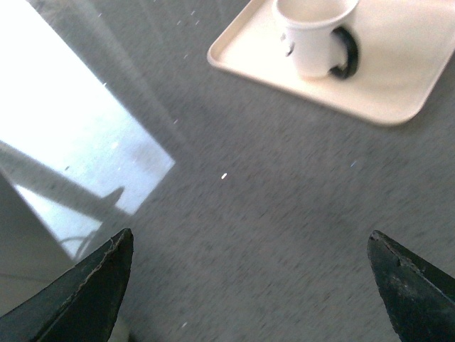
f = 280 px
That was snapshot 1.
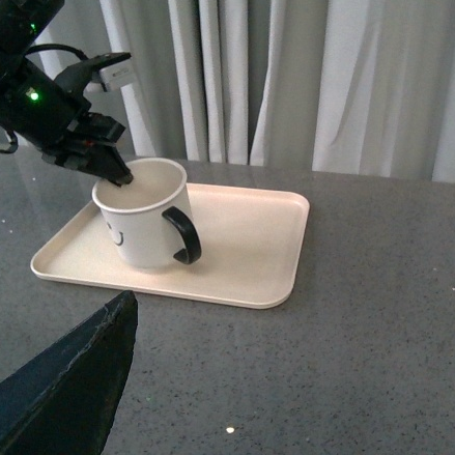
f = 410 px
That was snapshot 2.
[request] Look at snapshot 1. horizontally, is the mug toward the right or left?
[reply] Right.
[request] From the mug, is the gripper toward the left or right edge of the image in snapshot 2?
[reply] Right.
